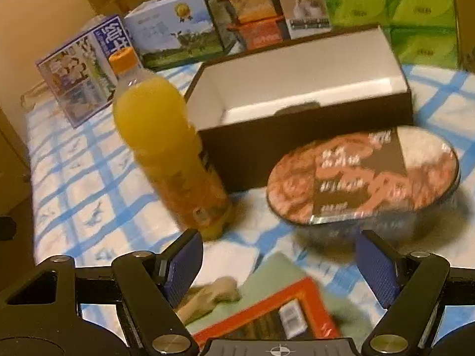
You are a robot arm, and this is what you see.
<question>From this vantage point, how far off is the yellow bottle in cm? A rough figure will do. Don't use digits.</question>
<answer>Thirty-nine centimetres</answer>
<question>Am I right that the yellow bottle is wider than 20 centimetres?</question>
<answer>No</answer>
